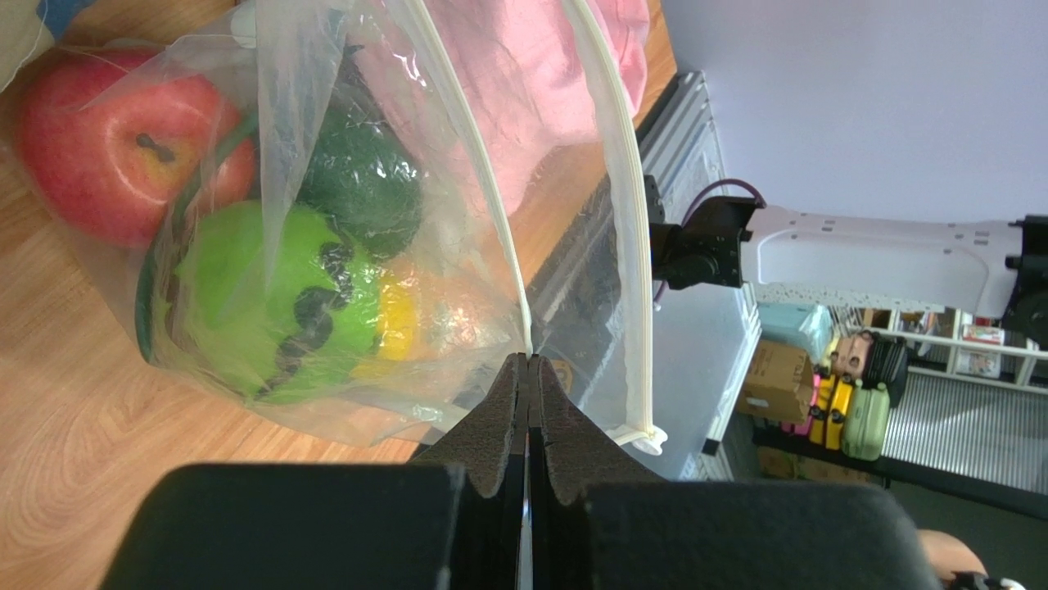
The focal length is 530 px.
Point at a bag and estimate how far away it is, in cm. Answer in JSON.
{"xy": [868, 412], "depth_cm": 383.2}
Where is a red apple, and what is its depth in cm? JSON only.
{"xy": [110, 154], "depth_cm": 18.4}
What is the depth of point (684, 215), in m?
0.741
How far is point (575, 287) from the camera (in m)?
0.545
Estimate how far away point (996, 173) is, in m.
0.646
